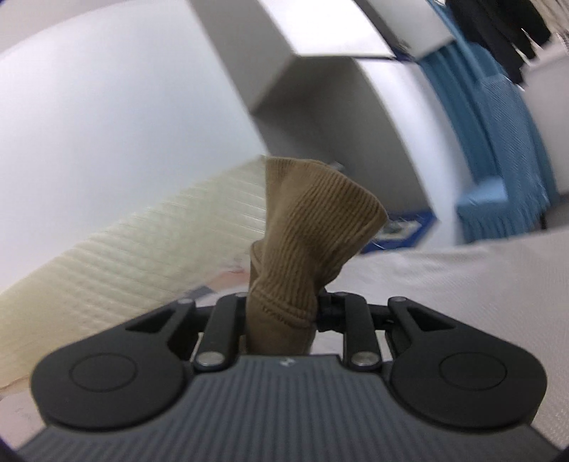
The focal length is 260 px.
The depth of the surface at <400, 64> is 127cm.
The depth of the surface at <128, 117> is 107cm.
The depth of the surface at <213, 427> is 4cm.
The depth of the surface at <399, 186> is 117cm.
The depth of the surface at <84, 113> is 95cm.
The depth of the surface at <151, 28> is 115cm.
